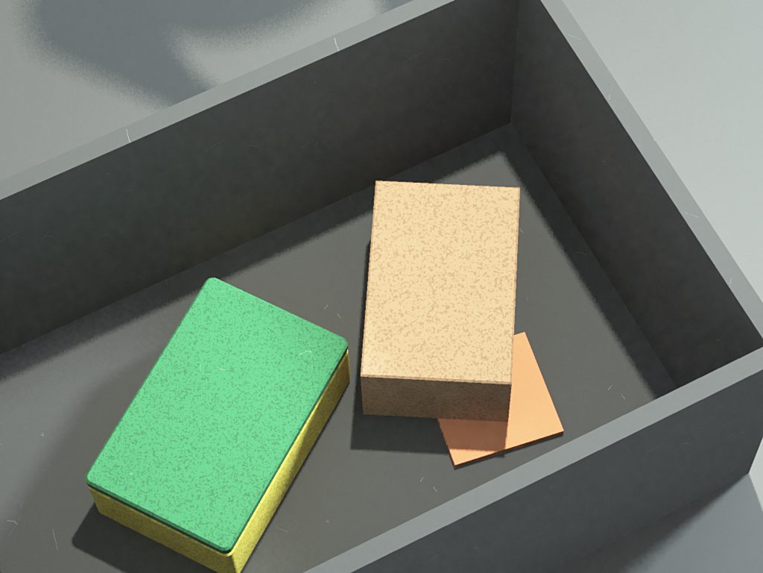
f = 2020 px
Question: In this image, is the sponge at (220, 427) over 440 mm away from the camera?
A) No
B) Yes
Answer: B)

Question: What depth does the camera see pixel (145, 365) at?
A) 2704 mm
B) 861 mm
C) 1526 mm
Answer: B)

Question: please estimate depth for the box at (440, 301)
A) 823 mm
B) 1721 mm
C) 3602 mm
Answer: A)

